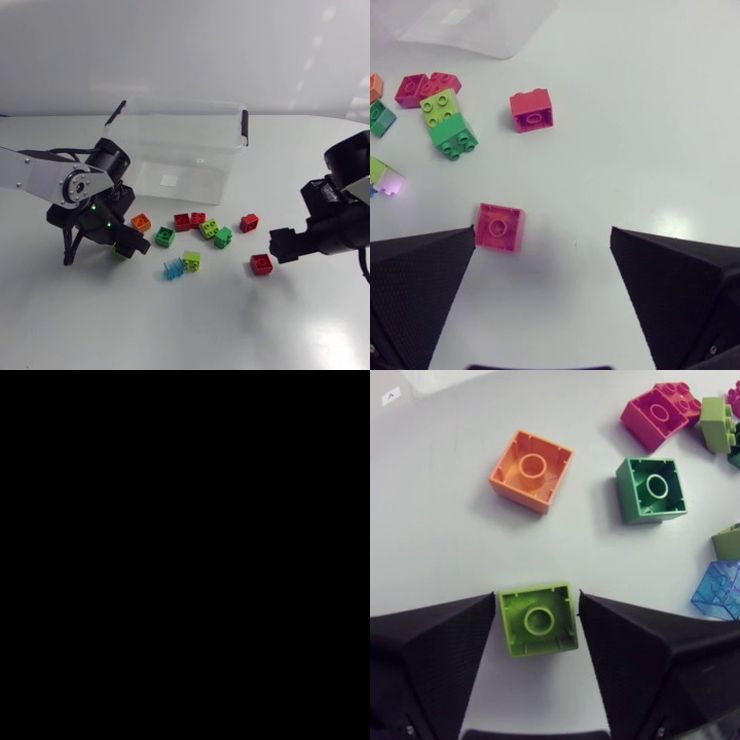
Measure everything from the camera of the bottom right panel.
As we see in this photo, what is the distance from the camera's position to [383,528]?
0.382 ft

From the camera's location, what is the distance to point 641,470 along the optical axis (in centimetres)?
11.6

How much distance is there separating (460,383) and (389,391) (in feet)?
0.229

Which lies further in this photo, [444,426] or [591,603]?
[444,426]

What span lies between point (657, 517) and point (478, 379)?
153mm

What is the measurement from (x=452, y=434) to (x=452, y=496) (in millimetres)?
44

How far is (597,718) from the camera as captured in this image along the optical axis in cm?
12.1

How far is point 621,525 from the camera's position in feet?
0.421

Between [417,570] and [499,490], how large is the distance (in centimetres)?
6.7

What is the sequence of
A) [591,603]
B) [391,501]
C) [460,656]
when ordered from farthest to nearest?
[391,501], [591,603], [460,656]

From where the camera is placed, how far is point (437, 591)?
11.8cm

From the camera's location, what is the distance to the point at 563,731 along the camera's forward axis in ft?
0.388

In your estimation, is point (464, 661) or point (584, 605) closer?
point (464, 661)

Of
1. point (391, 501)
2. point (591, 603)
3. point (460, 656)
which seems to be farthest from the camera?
point (391, 501)

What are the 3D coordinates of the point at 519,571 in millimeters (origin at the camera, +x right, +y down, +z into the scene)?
(-19, 9, 122)

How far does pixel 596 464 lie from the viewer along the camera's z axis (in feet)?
0.424

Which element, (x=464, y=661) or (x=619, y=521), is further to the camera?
(x=619, y=521)

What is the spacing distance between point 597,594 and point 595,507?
4.8cm

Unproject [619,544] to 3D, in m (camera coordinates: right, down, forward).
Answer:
(0.036, -0.006, 0.128)

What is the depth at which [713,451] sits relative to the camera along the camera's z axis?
0.135 m

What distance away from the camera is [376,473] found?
0.117 metres

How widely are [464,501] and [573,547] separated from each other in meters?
0.066

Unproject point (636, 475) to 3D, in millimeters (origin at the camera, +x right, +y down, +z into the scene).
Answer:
(45, -43, 117)
